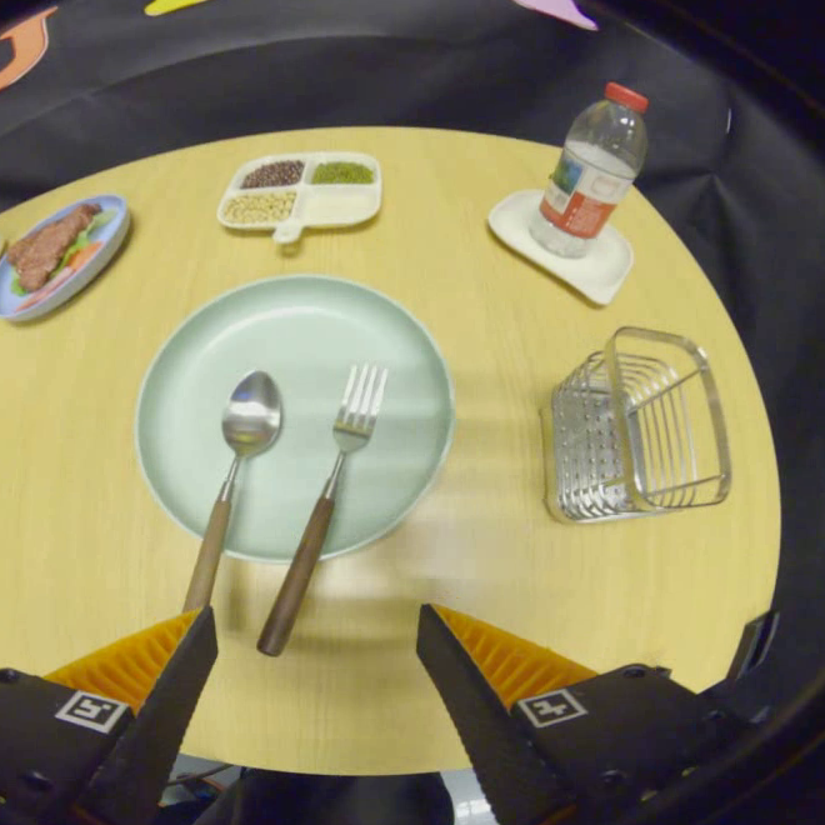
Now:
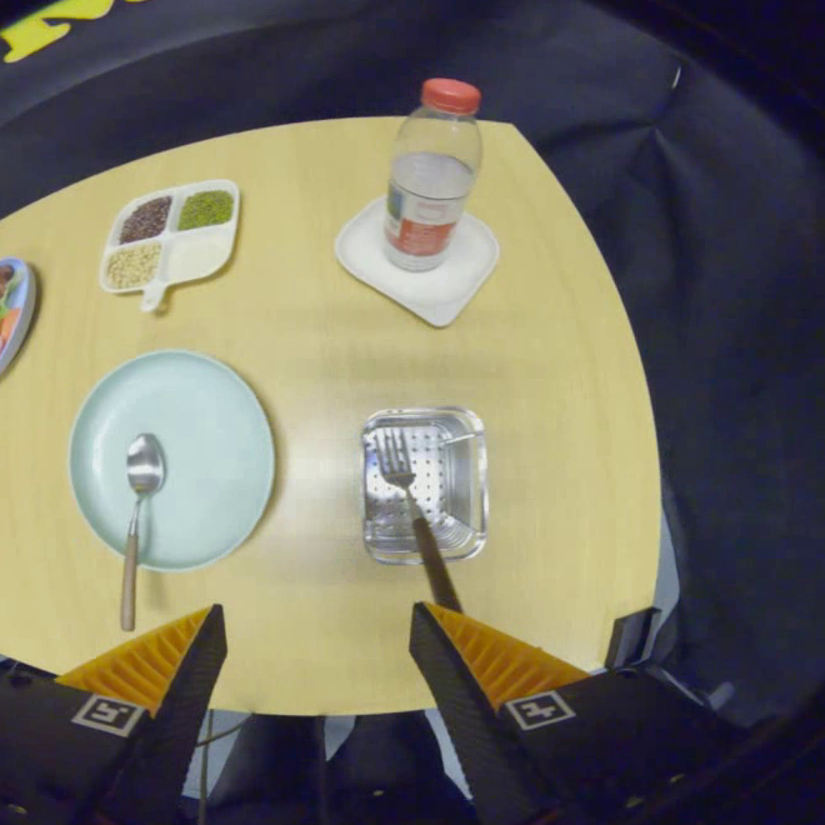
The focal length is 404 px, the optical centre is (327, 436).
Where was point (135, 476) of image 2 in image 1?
[239, 422]
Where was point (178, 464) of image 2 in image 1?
[299, 413]
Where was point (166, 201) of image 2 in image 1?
[297, 163]
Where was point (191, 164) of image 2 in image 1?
[321, 140]
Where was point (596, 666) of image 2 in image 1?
[717, 683]
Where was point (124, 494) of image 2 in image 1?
[213, 450]
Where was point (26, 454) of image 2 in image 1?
[68, 397]
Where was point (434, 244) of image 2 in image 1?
[594, 225]
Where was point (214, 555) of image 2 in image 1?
[340, 544]
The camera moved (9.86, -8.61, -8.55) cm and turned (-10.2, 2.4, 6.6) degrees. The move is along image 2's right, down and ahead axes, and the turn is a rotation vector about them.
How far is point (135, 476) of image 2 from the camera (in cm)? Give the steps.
Match in image 1: (239, 422)
Lens distortion: too large to triangulate
Estimated depth ≈ 33.4 cm
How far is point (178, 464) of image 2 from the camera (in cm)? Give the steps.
Match in image 1: (299, 413)
Lens distortion: too large to triangulate
Estimated depth ≈ 33.9 cm
